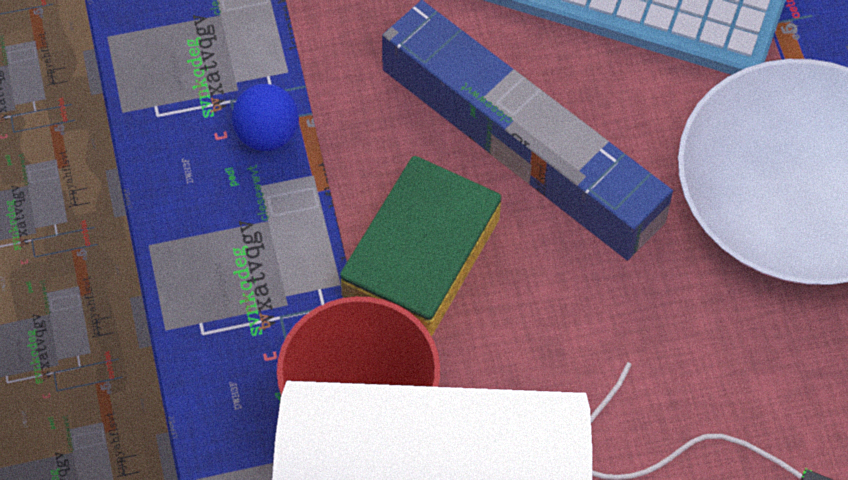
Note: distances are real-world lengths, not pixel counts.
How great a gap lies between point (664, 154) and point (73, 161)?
1.135m

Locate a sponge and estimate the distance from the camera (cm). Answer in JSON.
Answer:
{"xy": [422, 241], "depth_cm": 125.1}

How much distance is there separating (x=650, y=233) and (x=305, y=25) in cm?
27.4

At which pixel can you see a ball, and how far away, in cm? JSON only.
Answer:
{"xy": [265, 117], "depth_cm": 128.4}

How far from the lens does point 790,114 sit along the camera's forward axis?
1.314m

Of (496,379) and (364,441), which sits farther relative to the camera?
(496,379)

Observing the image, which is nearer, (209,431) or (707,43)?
(209,431)

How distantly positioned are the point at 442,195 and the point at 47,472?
3.247 feet

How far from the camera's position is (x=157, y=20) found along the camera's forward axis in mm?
1366

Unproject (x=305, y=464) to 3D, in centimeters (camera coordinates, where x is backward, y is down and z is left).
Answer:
(-64.5, 7.1, 3.7)

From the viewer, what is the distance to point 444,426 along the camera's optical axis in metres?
0.656

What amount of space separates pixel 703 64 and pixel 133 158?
14.86 inches

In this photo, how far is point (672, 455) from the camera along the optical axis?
3.983 ft

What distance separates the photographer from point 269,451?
1.218 metres

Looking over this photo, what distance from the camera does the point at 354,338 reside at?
118.9cm

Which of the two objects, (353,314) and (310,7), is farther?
(310,7)

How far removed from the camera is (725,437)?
1220mm

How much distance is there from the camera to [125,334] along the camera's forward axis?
2206mm

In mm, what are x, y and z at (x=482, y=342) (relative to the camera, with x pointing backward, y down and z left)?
(-1252, 63, -36)
